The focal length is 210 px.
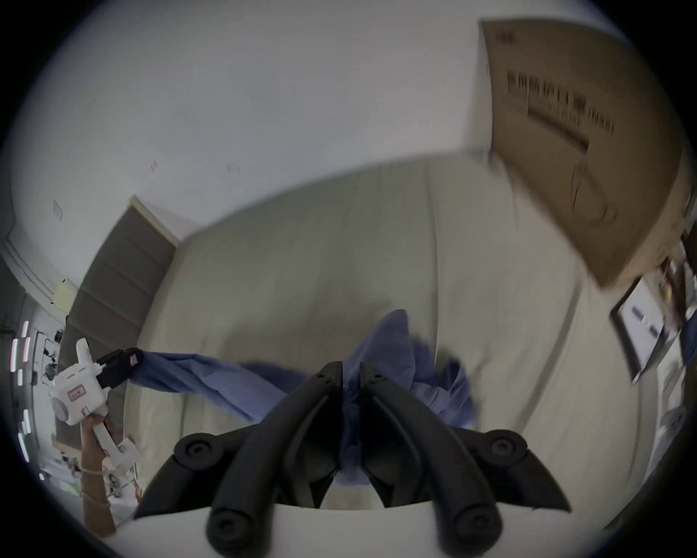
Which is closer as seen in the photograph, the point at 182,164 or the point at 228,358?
the point at 228,358

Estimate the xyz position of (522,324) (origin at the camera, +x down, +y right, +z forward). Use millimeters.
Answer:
(68, 264, 237)

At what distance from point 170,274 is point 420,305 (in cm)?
97.1

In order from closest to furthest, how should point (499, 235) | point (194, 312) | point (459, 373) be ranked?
point (459, 373) → point (499, 235) → point (194, 312)

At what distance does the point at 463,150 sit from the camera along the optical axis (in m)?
0.539

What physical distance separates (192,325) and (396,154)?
2.660ft

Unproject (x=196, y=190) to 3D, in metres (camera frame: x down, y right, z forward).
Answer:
(-0.374, -0.634, 0.662)

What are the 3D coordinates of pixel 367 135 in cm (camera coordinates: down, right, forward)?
(-45.3, 6.2, 54.8)

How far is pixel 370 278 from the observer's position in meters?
0.366

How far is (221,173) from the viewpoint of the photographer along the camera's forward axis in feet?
2.043

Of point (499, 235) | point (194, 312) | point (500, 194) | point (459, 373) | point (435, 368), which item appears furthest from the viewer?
point (194, 312)

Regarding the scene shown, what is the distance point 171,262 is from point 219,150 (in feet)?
1.893

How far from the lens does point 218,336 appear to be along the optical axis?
1.312ft

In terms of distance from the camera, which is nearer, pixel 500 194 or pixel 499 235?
pixel 499 235

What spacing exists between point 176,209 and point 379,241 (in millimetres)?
957

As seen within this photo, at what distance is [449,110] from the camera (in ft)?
1.480

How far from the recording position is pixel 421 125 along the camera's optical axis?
19.97 inches

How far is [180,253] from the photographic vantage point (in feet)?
2.468

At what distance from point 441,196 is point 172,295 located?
921 millimetres

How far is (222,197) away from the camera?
709 millimetres

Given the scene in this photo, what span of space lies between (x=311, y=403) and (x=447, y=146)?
781 millimetres

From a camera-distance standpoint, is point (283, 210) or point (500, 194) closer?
point (500, 194)

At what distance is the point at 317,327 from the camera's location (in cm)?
34.2
